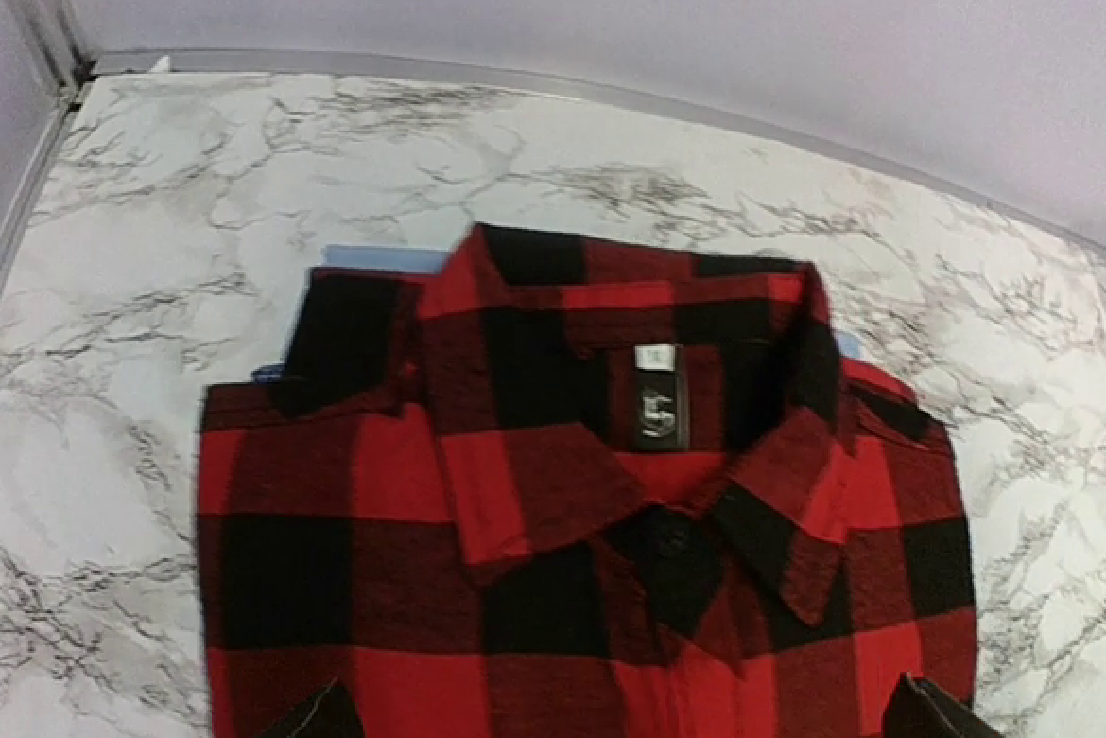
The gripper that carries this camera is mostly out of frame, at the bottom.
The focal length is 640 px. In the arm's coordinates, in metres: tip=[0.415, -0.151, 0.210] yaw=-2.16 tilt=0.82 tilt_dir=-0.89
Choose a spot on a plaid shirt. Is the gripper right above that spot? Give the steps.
Plaid shirt: pixel (587, 634)
Spot straight below the gripper: (540, 683)
Error right in the image ≈ 0.014 m
Error up in the image ≈ 0.014 m
Image right, in the arm's axes = (cos(yaw), sin(yaw)) = (cos(-2.16), sin(-2.16)) = (-0.556, -0.831)
Image up, in the arm's axes = (-sin(yaw), cos(yaw)) = (0.831, -0.556)
Move = error right * image right + error up * image up = 0.014 * (-0.556, -0.831) + 0.014 * (0.831, -0.556) = (0.004, -0.019) m
Goal = tip + move = (0.415, -0.151) + (0.004, -0.019) = (0.419, -0.170) m
Distance to move = sqrt(0.004^2 + (-0.019)^2) = 0.019 m
Lined up (within 0.02 m)? 0.019 < 0.02, so yes
